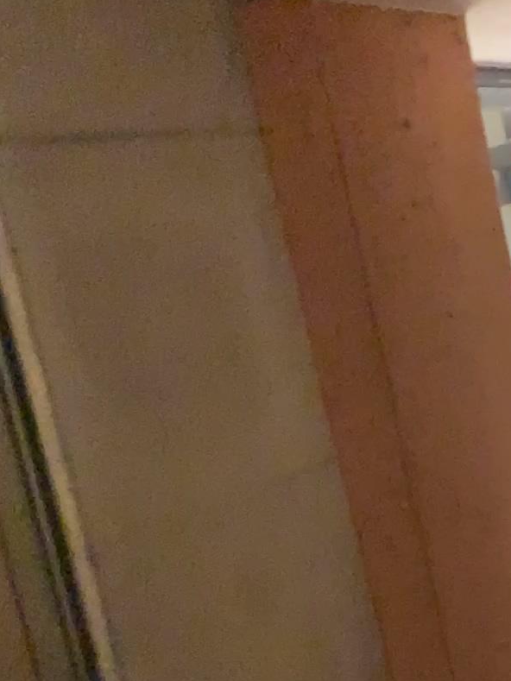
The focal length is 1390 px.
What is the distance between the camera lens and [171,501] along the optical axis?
70.9 inches

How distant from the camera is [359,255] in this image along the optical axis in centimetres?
224

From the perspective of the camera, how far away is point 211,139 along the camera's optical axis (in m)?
1.99

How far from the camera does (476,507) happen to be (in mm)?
2398

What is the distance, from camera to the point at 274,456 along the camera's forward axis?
6.54 ft

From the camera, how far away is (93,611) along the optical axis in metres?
1.70

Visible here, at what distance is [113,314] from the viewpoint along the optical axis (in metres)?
1.79

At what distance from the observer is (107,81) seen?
1852 millimetres

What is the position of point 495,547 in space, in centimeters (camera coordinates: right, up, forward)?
(43, -37, 242)

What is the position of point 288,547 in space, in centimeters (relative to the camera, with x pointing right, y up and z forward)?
(5, -30, 199)

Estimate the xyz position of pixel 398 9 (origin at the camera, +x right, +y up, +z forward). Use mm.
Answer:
(247, 565, 2416)

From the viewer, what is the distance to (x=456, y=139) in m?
2.52
